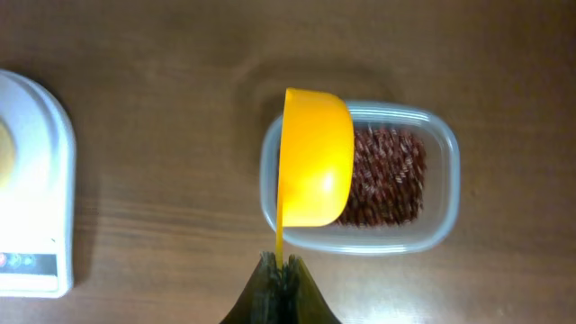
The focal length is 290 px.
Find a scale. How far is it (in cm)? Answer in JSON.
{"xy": [37, 134], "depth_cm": 26.9}
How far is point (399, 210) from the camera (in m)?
0.27
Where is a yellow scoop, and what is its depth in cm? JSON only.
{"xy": [317, 142], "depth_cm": 11.1}
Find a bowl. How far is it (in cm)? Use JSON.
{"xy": [409, 238], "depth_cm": 24.1}
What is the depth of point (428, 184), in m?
0.26
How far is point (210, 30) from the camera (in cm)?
31.2
